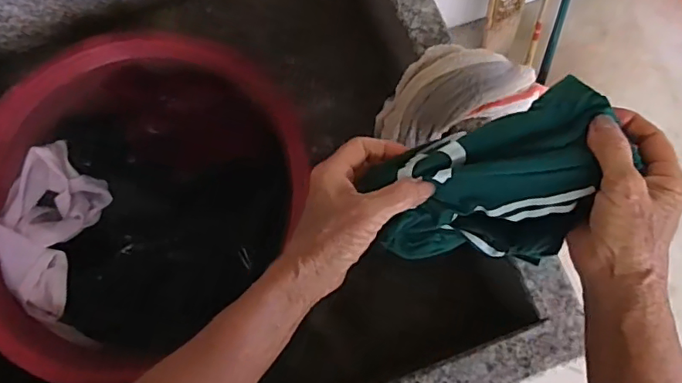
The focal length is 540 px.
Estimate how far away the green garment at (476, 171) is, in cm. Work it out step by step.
Endpoints: (390, 223), (614, 117)
Actual size ≈ 18.2 cm
Apparent size = √((614 - 390)² + (223 - 117)²) = 248 px
Distance = focal length × actual size / apparent size = 540 × 18.2 / 248 = 39.6 cm
